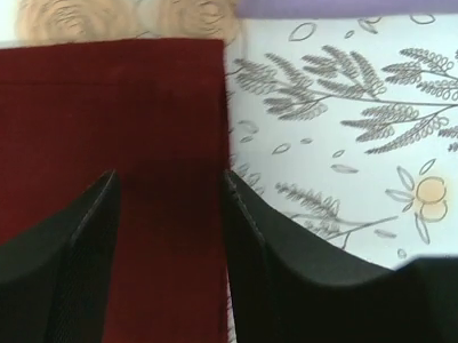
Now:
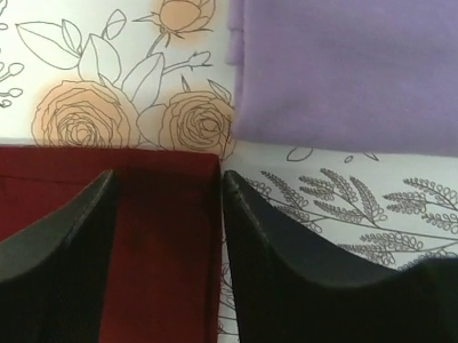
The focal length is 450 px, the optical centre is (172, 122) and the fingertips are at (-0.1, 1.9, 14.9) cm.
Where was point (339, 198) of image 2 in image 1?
[341, 75]
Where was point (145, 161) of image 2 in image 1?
[147, 53]
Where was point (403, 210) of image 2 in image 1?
[400, 81]
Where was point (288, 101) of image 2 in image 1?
out of view
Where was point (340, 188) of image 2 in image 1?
[342, 64]
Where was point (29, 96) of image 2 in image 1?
out of view
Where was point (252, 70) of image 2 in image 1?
out of view
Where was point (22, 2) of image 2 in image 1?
out of view
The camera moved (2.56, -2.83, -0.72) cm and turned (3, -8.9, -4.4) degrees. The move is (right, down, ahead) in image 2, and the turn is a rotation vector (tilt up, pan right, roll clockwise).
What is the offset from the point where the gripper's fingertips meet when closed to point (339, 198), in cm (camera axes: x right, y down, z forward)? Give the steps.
In image 1: (341, 75)
Lens distortion: small
Corrected for the turn = (341, 75) rotated by (-3, 8.9, 4.4) degrees = (428, 113)
Disparity in x = 428 - 339 = 89 px
Pixels from centre = 428 - 172 = 256 px
Depth = (focal length * move right - pixels from centre * move ahead) / disparity = (450 * 2.56 - 256 * (-0.72)) / 89 = (1152 - (-184.32)) / 89 = 1336.32 / 89 = 15.0 cm
Right of the camera = (x - centre x) * depth / focal length = (339 - 172) * 15.0 / 450 = 5.6 cm
Down from the camera = (y - centre y) * depth / focal length = (198 - 122) * 15.0 / 450 = 2.5 cm
Offset = (right, down, depth) - fingertips = (5.6, 2.5, 15.0) - (-0.1, 1.9, 14.9) = (5.7, 0.6, 0.1) cm
Is that point where the fingertips would close? no
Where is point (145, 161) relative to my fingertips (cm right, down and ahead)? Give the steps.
In image 1: (147, 53)
Lens distortion: small
Corrected for the turn = (147, 53) rotated by (-3, 8.9, 4.4) degrees = (221, 78)
Disparity in y = 78 - 161 = -83 px
Pixels from centre = 78 - 122 = -44 px
Depth = (focal length * move down - pixels from centre * move ahead) / disparity = (450 * (-2.83) - (-44) * (-0.72)) / (-83) = (-1273.5 - 31.68) / (-83) = -1305.18 / (-83) = 15.7 cm
Right of the camera = (x - centre x) * depth / focal length = (145 - 172) * 15.7 / 450 = -0.9 cm
Down from the camera = (y - centre y) * depth / focal length = (161 - 122) * 15.7 / 450 = 1.4 cm
Offset = (right, down, depth) - fingertips = (-0.9, 1.4, 15.7) - (-0.1, 1.9, 14.9) = (-0.8, -0.5, 0.8) cm
Is that point where the fingertips would close? maybe
